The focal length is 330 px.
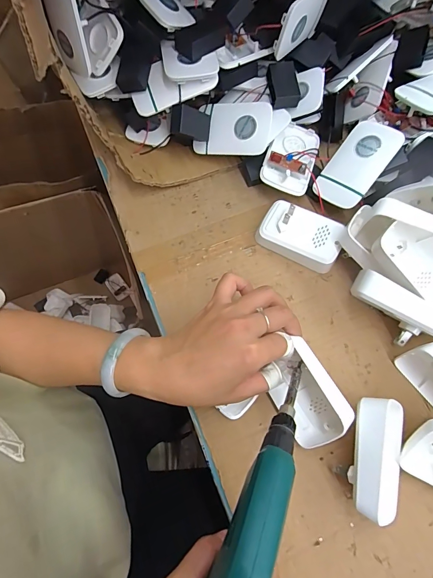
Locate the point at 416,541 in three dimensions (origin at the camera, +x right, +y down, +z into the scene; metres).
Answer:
(0.174, 0.219, 0.290)

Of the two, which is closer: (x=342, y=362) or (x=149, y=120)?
(x=342, y=362)

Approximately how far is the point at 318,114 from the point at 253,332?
0.320 metres

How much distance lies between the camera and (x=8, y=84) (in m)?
1.142

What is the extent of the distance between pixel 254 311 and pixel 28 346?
208 millimetres

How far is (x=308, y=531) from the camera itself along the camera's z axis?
0.966 ft

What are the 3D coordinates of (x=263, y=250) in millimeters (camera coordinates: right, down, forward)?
(54, -45, 389)

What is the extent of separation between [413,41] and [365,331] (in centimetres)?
34.9

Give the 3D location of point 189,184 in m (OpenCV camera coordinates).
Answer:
(-0.034, -0.131, 0.420)

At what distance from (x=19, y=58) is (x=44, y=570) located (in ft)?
4.944

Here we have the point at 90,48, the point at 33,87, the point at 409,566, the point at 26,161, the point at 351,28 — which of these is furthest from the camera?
the point at 33,87

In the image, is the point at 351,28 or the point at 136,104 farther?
the point at 351,28

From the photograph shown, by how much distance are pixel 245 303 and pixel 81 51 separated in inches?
12.85

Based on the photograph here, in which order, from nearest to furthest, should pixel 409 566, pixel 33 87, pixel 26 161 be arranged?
pixel 409 566 < pixel 26 161 < pixel 33 87

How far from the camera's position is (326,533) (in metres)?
0.293

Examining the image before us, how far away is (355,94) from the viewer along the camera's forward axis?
0.424m

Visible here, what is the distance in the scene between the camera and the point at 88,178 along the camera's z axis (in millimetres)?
864

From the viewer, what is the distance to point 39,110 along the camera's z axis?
1.004 meters

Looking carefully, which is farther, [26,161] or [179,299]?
[26,161]

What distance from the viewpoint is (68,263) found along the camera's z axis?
1.094 m

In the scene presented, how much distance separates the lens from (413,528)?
29.4 cm

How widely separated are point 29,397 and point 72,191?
26.91 inches

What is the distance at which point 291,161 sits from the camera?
383 mm
